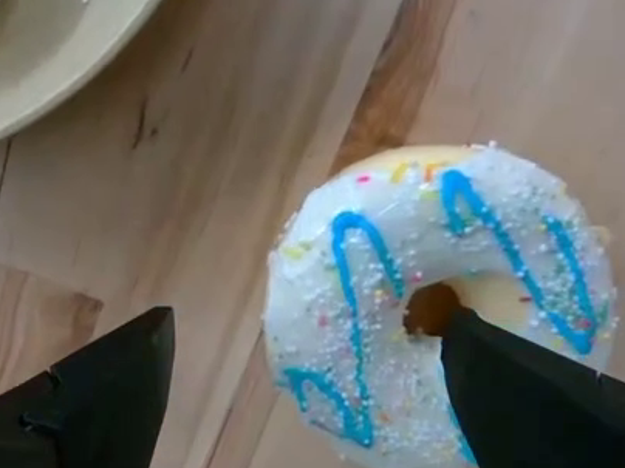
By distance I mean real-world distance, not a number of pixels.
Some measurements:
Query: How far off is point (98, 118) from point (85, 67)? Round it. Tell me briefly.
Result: 1 in
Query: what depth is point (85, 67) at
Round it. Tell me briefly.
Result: About 4 in.
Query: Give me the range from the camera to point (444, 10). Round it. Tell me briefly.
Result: Maybe 5 in.
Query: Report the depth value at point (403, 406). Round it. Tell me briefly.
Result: About 5 in.
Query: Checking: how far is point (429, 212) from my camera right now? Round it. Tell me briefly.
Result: 4 in.
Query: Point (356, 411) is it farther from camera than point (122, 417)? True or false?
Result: true
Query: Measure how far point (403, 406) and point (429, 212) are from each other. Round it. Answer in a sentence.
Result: My estimate is 2 in.
